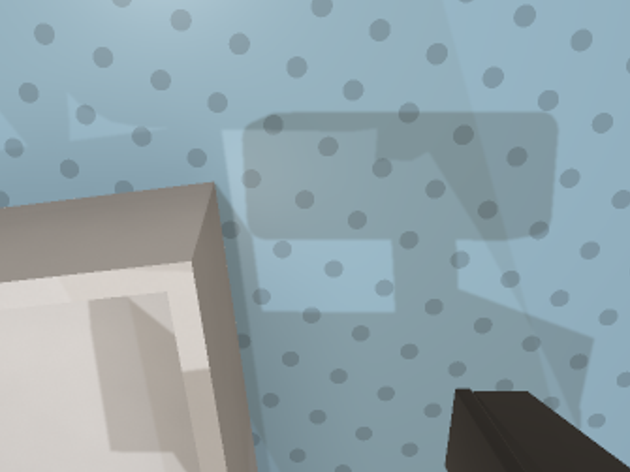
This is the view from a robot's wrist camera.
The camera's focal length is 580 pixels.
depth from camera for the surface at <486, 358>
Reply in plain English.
The range from the camera to the surface at <486, 358> is 0.191 metres.
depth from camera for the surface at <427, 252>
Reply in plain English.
The range from the camera to the surface at <427, 252> is 0.177 metres.
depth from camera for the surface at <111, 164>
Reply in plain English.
The range from the camera to the surface at <111, 164> is 0.159 metres.
